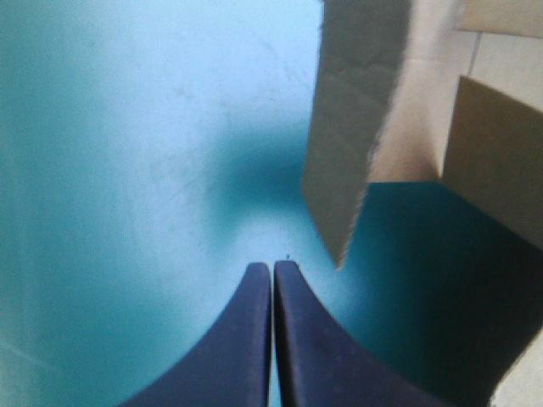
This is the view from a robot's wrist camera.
[INFO] pixel (295, 22) vs pixel (76, 118) farther: Pixel (295, 22).
[INFO] estimated depth of pixel (475, 393): 33 centimeters.
[INFO] estimated 3D distance, pixel (305, 236) to pixel (475, 393): 18 centimeters.
[INFO] depth at pixel (72, 287): 27 centimeters.
[INFO] depth separation pixel (263, 280) to pixel (305, 236): 23 centimeters.
